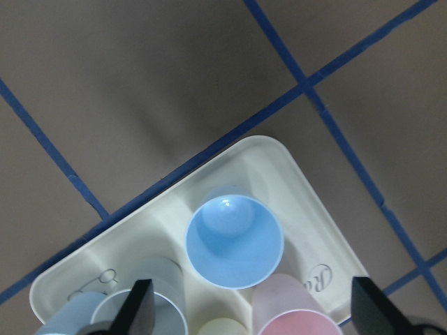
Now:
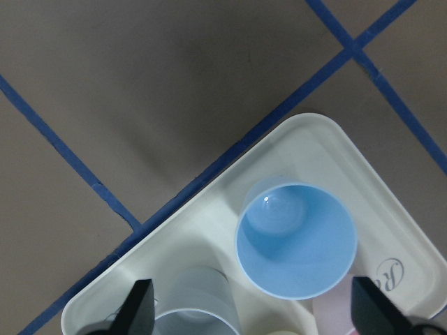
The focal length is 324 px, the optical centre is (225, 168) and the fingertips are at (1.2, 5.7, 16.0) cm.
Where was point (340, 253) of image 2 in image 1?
[269, 255]
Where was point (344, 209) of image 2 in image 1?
[277, 222]
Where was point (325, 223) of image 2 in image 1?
[263, 230]
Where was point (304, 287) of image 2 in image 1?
[240, 280]
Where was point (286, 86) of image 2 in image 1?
[246, 110]
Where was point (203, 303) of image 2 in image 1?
[157, 287]
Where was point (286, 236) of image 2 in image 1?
[234, 237]
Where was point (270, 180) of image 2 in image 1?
[224, 189]
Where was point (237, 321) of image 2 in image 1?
[183, 306]
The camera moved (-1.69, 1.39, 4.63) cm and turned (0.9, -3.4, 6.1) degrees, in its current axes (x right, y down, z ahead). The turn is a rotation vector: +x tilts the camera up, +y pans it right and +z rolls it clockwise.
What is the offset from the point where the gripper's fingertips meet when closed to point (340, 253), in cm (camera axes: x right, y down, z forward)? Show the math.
Same point in image 1: (269, 255)
Lens distortion: small
Corrected for the turn = (269, 255) rotated by (-0.9, 3.4, -6.1) degrees = (298, 255)
Parallax in x = 298 - 340 = -42 px
Pixels from centre = 298 - 225 = 73 px
Depth = (focal length · move right - pixels from centre · move ahead) / parallax = (324 · (-1.69) - 73 · 4.63) / (-42) = (-547.56 - 337.99) / (-42) = -885.55 / (-42) = 21.1 cm
Right of the camera = (x - centre x) · depth / focal length = (340 - 225) · 21.1 / 324 = 7.5 cm
Down from the camera = (y - centre y) · depth / focal length = (253 - 168) · 21.1 / 324 = 5.5 cm
From the fingertips = (right, down, depth) - fingertips = (7.5, 5.5, 21.1) - (1.2, 5.7, 16.0) = (6.3, -0.2, 5.1) cm
Would the fingertips close on that exact spot? no
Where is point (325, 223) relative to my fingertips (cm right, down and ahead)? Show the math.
Same point in image 1: (263, 230)
Lens distortion: small
Corrected for the turn = (263, 230) rotated by (-0.9, 3.4, -6.1) degrees = (290, 230)
Parallax in x = 290 - 325 = -35 px
Pixels from centre = 290 - 225 = 65 px
Depth = (focal length · move right - pixels from centre · move ahead) / parallax = (324 · (-1.69) - 65 · 4.63) / (-35) = (-547.56 - 300.95) / (-35) = -848.51 / (-35) = 24.2 cm
Right of the camera = (x - centre x) · depth / focal length = (325 - 225) · 24.2 / 324 = 7.5 cm
Down from the camera = (y - centre y) · depth / focal length = (223 - 168) · 24.2 / 324 = 4.1 cm
From the fingertips = (right, down, depth) - fingertips = (7.5, 4.1, 24.2) - (1.2, 5.7, 16.0) = (6.3, -1.6, 8.2) cm
Would the fingertips close on that exact spot? no
